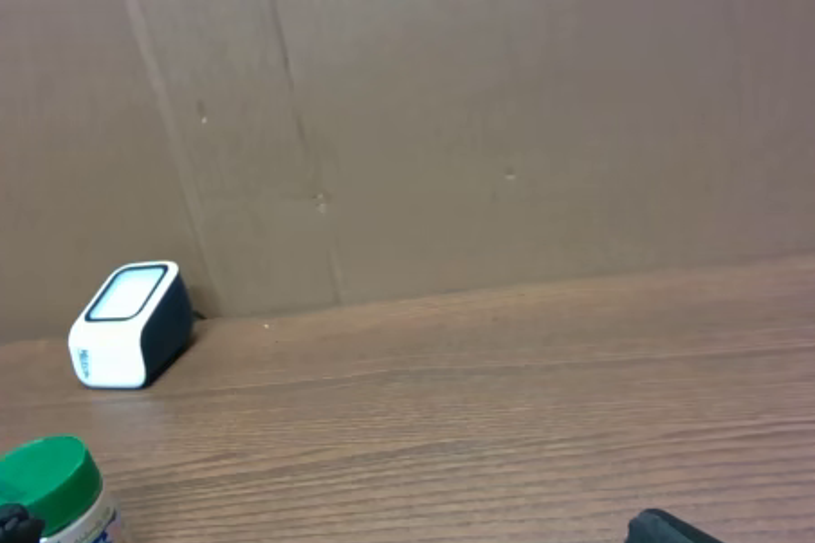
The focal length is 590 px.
narrower than 30 centimetres, the white barcode scanner at <128, 336>?
Yes.

Seen from the camera, which is farther off, the white barcode scanner at <128, 336> or the jar at <45, 477>?
The white barcode scanner.

Please estimate how far the jar at <45, 477> lies from the white barcode scanner at <128, 336>. [centimetres]
About 25.3 centimetres.

